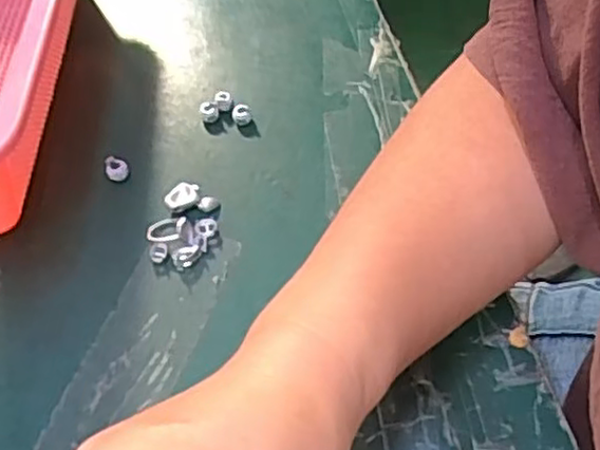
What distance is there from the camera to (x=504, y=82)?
0.282 metres

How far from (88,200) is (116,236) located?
0.099 feet

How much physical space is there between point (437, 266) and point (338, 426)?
0.072m

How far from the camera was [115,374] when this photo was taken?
321 mm

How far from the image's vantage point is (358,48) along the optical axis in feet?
1.398

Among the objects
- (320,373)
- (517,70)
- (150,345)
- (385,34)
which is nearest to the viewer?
(320,373)

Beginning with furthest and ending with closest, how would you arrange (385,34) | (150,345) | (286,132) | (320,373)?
(385,34)
(286,132)
(150,345)
(320,373)

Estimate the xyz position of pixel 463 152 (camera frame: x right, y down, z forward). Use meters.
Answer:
(0.067, -0.030, 0.285)

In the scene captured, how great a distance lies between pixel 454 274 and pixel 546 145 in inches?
2.70

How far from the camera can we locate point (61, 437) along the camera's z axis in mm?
308

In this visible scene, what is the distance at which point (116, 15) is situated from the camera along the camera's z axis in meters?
0.499

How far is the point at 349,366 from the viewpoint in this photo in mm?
227

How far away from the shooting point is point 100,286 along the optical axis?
0.348 metres

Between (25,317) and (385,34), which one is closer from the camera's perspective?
(25,317)

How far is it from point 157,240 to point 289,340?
13.8 centimetres

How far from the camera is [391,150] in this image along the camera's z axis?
0.303m

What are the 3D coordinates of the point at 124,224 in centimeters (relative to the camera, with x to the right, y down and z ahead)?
(-8.5, -0.1, 36.8)

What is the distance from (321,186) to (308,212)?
0.70 inches

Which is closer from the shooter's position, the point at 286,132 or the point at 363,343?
the point at 363,343

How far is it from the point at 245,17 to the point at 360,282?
0.858 ft

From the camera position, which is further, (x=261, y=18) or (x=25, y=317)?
(x=261, y=18)

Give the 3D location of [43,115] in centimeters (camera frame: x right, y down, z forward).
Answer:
(-13.2, -5.8, 39.5)

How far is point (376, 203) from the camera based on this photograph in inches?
10.90
